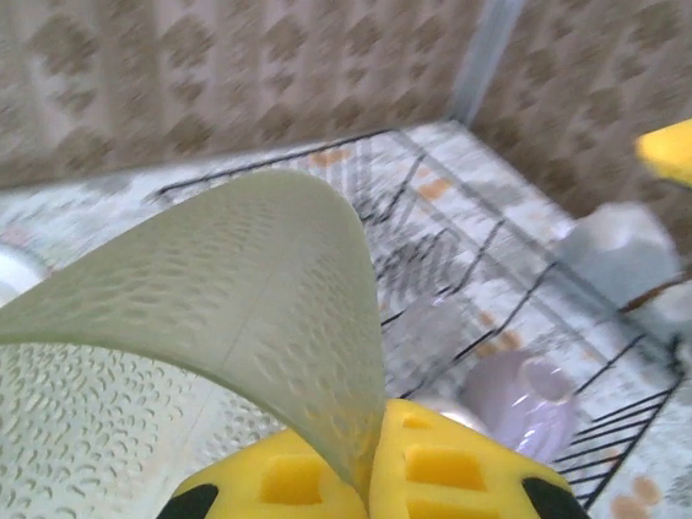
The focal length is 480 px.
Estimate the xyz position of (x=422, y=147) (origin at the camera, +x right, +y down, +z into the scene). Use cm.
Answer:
(14.0, -20.3, 86.3)

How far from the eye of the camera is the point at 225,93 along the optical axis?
68.9cm

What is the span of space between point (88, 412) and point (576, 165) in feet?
2.886

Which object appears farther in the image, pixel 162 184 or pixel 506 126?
pixel 506 126

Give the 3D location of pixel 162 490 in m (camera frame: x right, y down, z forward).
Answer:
(-0.048, 0.061, 0.128)

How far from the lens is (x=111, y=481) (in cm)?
12.2

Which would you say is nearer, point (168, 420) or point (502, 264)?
point (168, 420)

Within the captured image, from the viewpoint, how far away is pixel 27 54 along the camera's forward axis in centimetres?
52.6

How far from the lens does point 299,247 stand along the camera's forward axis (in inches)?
3.84

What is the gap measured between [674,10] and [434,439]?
82.1cm

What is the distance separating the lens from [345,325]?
0.086m

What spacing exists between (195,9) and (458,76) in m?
0.547

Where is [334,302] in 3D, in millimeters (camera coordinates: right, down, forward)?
(-2, 8, 89)

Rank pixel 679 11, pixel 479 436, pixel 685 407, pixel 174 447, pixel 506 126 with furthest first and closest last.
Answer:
pixel 506 126 > pixel 679 11 > pixel 685 407 > pixel 174 447 > pixel 479 436

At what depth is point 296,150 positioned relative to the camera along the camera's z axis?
0.796 metres

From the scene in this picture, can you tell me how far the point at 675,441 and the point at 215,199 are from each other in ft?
2.058

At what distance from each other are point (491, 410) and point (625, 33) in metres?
0.628

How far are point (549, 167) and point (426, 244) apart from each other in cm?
36.5

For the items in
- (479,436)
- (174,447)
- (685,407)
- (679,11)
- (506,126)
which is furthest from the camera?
(506,126)

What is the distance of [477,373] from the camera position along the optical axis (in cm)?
47.4

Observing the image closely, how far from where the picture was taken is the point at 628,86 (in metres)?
0.724

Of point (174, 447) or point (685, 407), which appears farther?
point (685, 407)

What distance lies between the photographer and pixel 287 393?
0.066 metres
